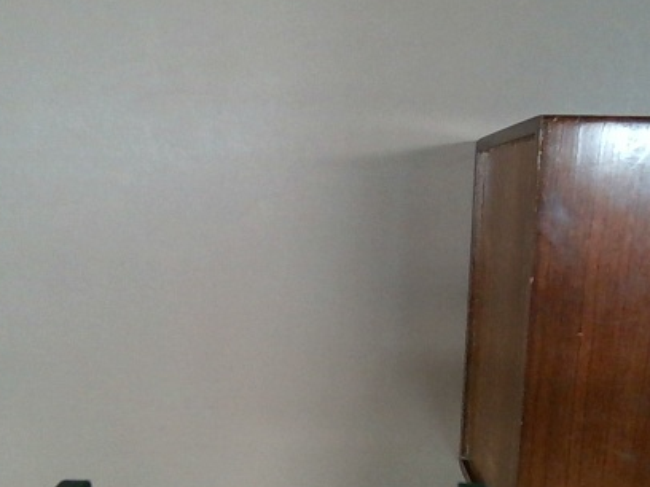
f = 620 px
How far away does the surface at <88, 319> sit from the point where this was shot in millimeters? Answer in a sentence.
That's 664 mm.
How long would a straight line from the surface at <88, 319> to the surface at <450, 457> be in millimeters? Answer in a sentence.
They're about 422 mm apart.
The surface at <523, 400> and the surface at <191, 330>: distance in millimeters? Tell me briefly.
Close to 362 mm.
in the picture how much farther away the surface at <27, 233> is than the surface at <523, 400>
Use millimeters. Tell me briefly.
About 218 mm further away.
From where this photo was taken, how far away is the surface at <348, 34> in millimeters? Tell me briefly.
633 mm, roughly.
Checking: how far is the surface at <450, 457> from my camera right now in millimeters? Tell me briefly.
Roughly 660 mm.
